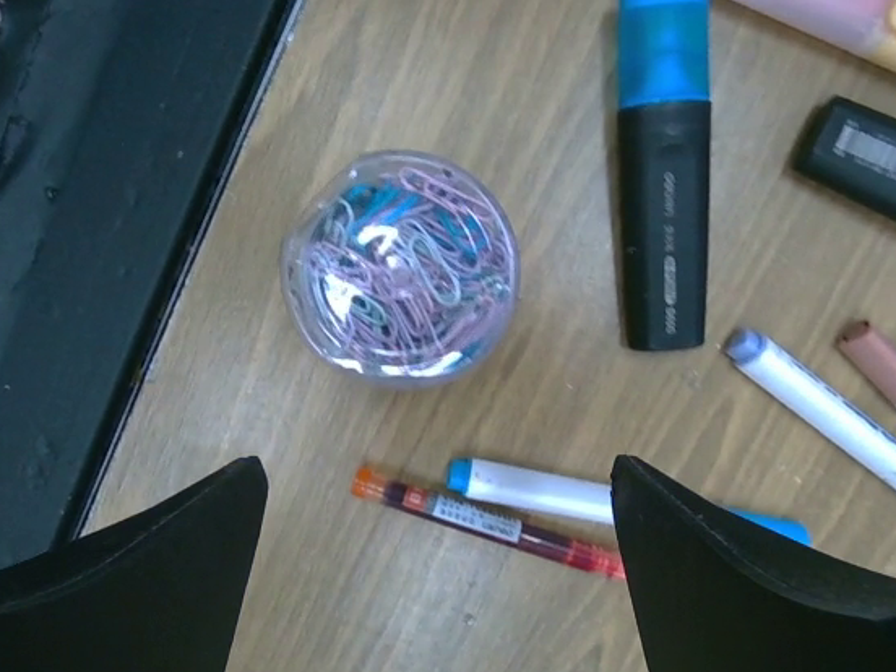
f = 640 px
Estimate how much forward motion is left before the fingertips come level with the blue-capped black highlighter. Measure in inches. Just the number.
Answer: 3.4
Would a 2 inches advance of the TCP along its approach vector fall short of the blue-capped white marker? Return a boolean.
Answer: False
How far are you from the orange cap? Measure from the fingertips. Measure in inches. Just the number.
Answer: 2.8
